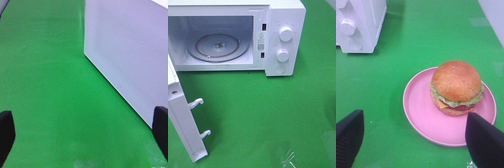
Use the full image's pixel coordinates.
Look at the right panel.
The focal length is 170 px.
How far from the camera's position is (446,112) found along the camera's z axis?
365 mm

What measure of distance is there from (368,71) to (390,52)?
0.096 meters

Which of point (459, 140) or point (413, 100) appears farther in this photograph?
point (413, 100)

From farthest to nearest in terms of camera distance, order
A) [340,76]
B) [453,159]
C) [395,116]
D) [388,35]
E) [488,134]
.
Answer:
[388,35]
[340,76]
[395,116]
[453,159]
[488,134]

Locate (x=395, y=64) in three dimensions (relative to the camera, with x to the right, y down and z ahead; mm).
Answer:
(-72, -58, 508)

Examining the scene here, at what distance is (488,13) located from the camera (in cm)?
67.5

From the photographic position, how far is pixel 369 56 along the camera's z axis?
52.9 centimetres

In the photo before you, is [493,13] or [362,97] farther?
[493,13]

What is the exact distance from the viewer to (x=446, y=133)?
1.183 ft

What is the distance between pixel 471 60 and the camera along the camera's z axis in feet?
1.693

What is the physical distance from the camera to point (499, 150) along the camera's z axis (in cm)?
8.9

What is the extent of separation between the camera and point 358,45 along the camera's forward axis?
1.641 ft

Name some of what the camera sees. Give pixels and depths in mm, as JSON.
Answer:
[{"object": "round pink plate", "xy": [424, 115], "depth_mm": 386}]

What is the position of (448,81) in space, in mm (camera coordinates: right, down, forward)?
(54, -4, 329)

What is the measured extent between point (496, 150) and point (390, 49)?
0.497m

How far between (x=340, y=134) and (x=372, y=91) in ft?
1.222

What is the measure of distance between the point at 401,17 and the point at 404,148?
0.509 m

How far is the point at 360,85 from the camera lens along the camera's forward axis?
455 millimetres
